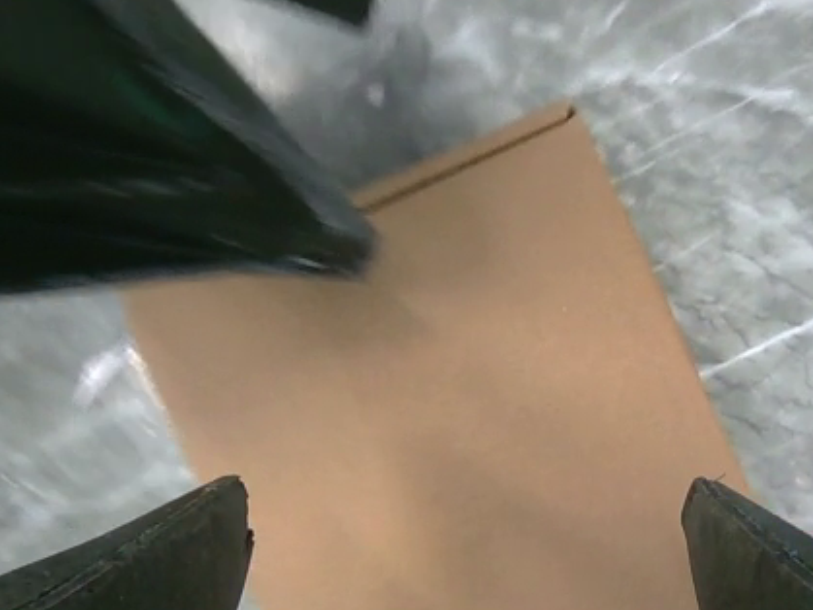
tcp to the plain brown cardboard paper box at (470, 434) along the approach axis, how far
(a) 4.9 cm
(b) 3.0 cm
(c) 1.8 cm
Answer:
(a) 4.9 cm
